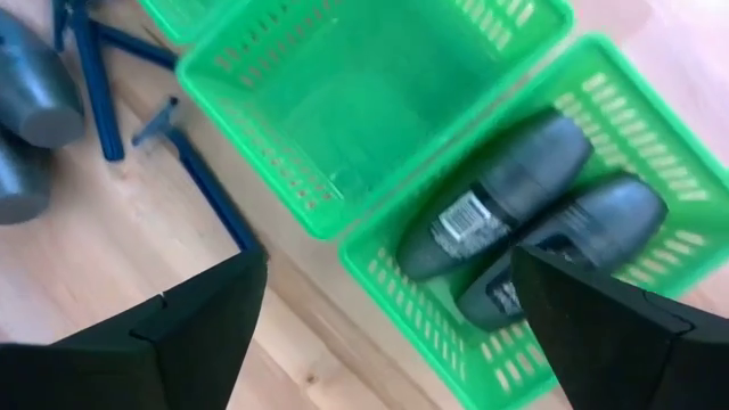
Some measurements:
<question>In a horizontally flipped print of this photo, which half, left or right, should you tell a friend to check for the grey bottle at <41, 106>?</question>
<answer>right</answer>
<question>Is there more horizontal room between the grey bottle at <41, 106> and the left edge of the photo than between it and the right edge?</question>
<answer>no</answer>
